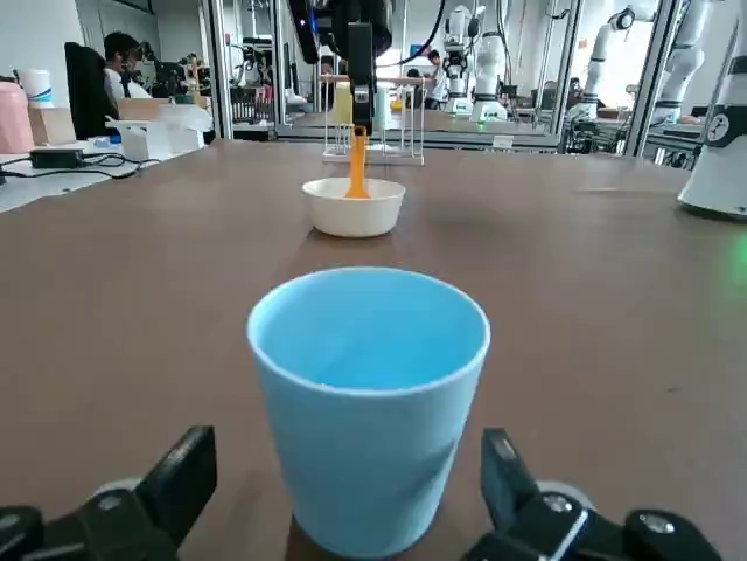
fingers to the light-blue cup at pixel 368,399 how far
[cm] 4.8 centimetres
